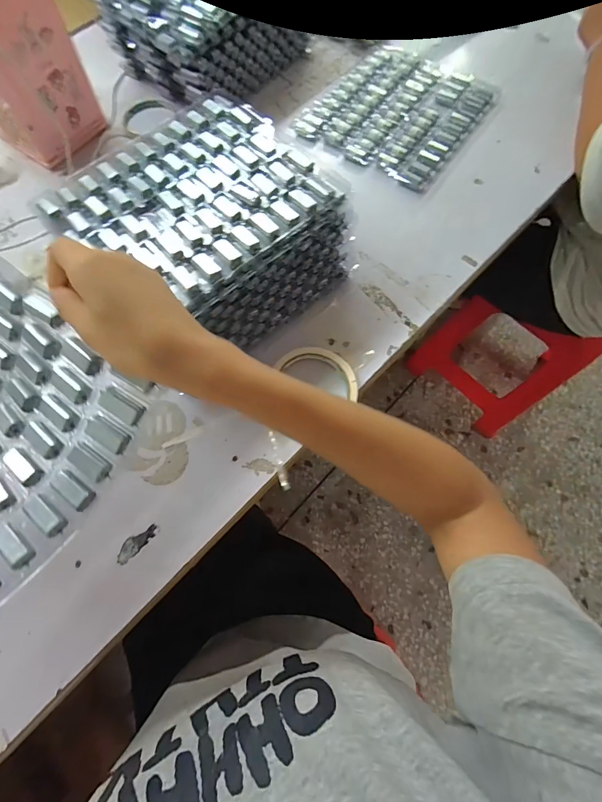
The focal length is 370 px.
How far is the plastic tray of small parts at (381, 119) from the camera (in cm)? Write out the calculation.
Opposite edges: (290, 127), (497, 94)
Real size: about 30.8 cm
Apparent size = sqrt((497 - 290)^2 + (127 - 94)^2) = 210 px
Depth = focal length * real size / apparent size = 370 * 30.8 / 210 = 54.3 cm
